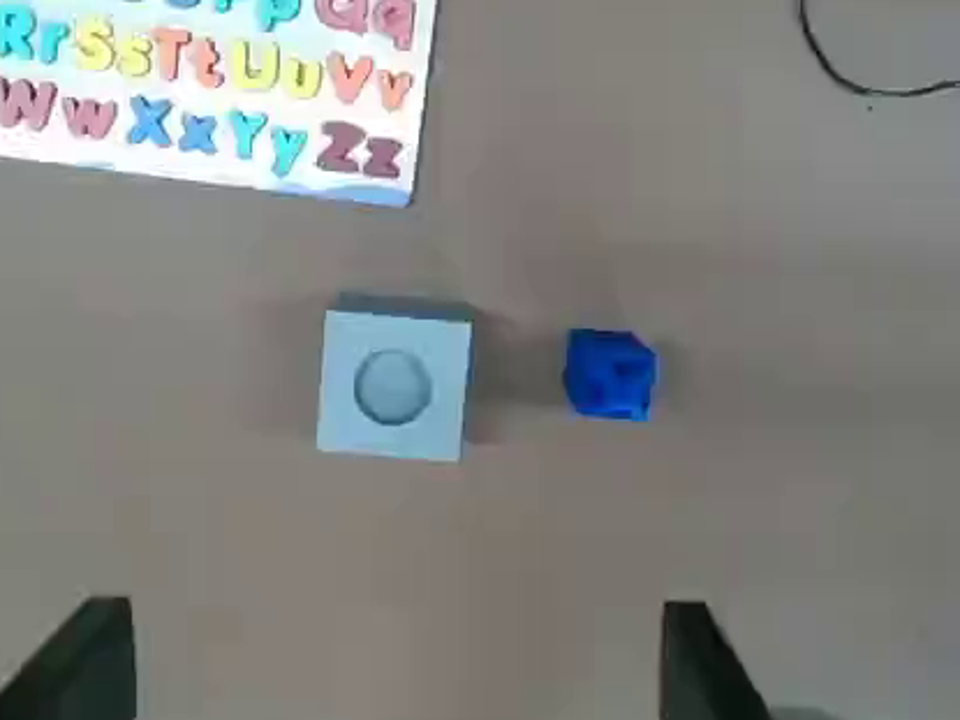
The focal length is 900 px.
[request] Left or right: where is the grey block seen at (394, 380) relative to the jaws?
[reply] left
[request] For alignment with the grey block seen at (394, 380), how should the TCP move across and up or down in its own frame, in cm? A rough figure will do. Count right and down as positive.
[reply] -3, 4
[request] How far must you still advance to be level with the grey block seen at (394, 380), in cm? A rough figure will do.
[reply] 41
